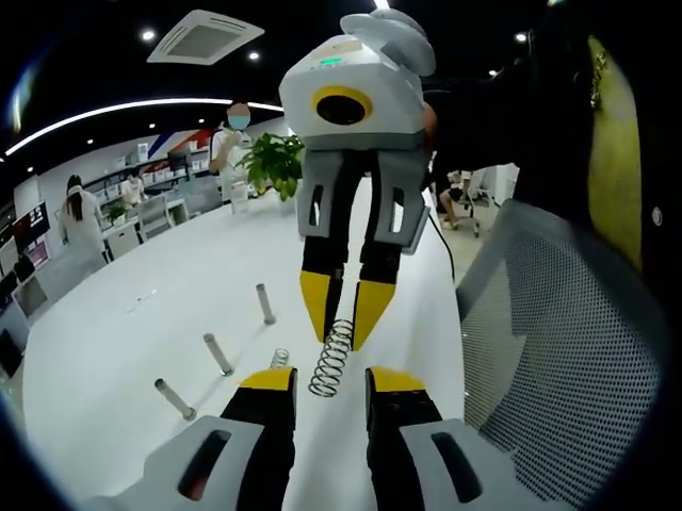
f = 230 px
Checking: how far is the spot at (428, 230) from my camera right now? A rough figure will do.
56 cm
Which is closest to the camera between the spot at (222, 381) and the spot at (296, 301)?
the spot at (222, 381)
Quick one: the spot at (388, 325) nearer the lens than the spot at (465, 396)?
no
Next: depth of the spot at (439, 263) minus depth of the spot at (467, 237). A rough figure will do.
-209 cm
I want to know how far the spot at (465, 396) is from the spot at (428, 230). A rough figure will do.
47 cm
